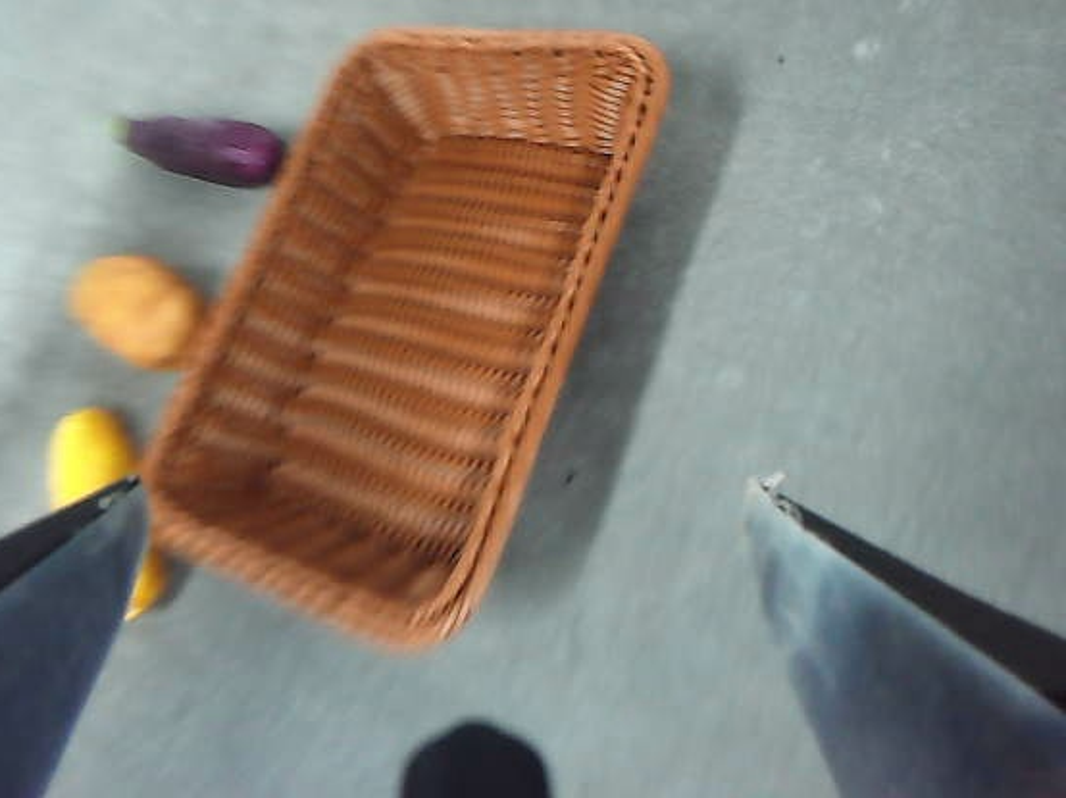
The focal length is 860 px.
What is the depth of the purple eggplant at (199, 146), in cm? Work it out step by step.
Actual size: about 3.6 cm
Edge pixels: (195, 176), (204, 119)
Size in the image = sqrt((204 - 195)^2 + (176 - 119)^2) = 58 px
Distance from the camera = focal length * actual size / size in the image = 860 * 3.6 / 58 = 53.4 cm
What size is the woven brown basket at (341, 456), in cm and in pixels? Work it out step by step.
Actual size: about 28.3 cm
Edge pixels: (282, 596), (540, 31)
Size in the image = sqrt((540 - 282)^2 + (596 - 31)^2) = 621 px
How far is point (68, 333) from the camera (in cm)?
56.9
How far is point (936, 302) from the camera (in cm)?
36.8
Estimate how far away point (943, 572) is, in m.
0.330
